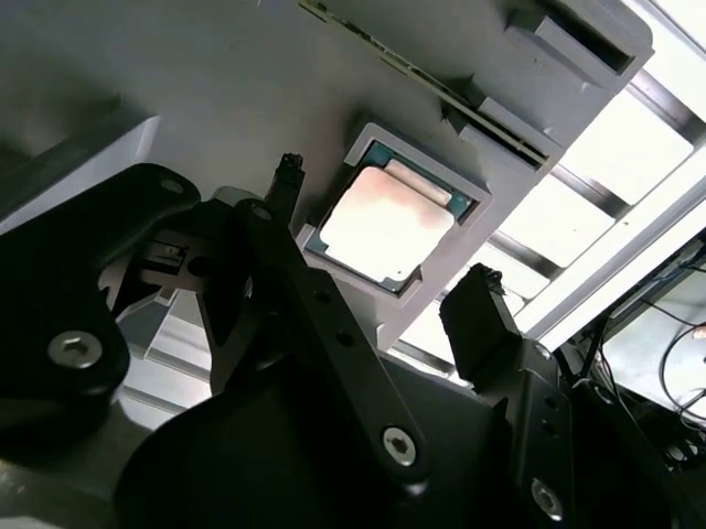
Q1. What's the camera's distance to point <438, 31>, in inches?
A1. 5.8

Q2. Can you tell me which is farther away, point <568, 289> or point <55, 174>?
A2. point <568, 289>

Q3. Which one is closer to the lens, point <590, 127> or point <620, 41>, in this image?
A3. point <620, 41>

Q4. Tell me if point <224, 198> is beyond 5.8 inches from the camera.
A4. No

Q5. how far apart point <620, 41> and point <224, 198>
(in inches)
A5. 4.9

